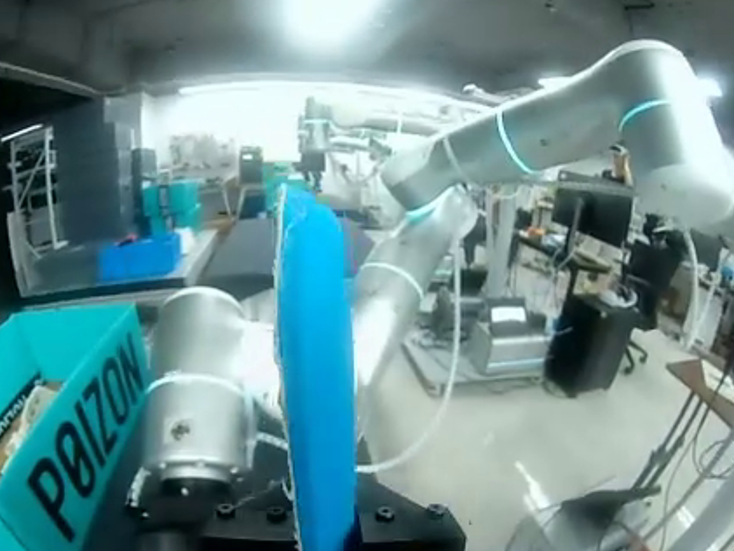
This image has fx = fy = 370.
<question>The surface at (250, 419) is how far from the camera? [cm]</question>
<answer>29.9 centimeters</answer>
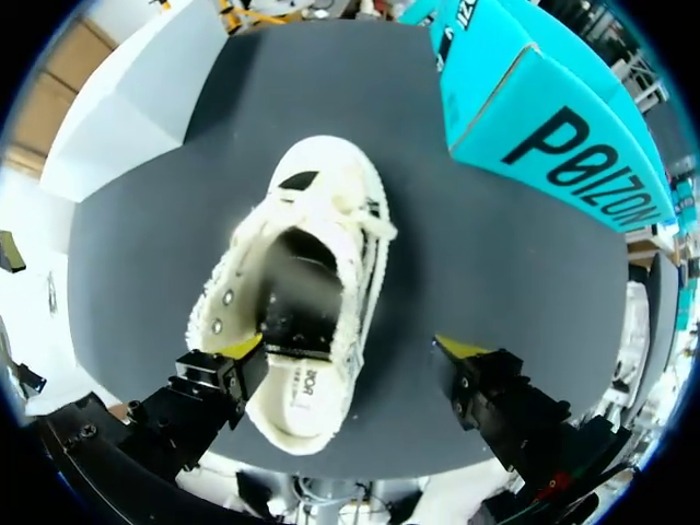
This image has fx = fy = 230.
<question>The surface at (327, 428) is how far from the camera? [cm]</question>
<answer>13.0 centimeters</answer>
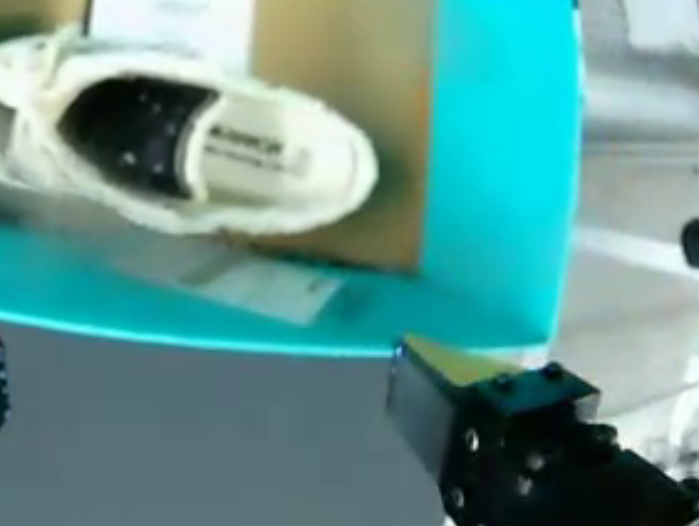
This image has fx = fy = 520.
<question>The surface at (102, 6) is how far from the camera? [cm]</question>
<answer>28.7 centimeters</answer>
